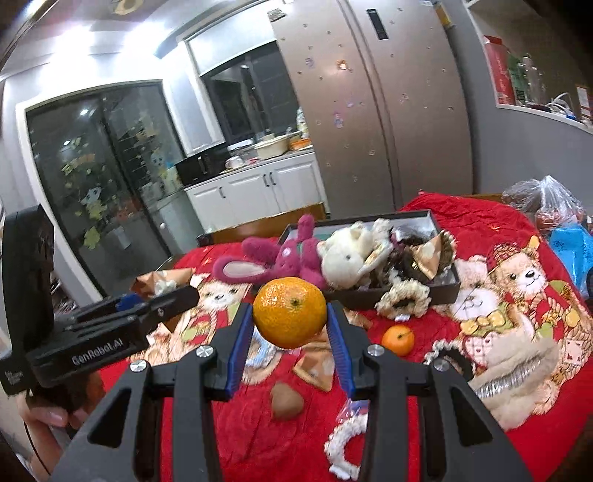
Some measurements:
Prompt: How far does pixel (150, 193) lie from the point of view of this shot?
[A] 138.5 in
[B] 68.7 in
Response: [B] 68.7 in

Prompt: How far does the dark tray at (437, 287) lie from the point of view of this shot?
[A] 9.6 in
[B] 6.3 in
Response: [A] 9.6 in

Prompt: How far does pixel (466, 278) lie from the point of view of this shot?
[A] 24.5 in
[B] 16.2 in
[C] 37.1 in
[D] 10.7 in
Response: [D] 10.7 in

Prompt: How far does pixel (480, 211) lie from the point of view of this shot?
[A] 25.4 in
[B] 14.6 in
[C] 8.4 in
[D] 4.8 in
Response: [B] 14.6 in

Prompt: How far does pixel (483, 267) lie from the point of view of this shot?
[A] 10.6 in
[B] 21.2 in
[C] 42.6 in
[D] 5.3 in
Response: [A] 10.6 in

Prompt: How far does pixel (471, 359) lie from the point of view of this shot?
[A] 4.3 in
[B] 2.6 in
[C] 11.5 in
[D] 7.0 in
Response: [D] 7.0 in

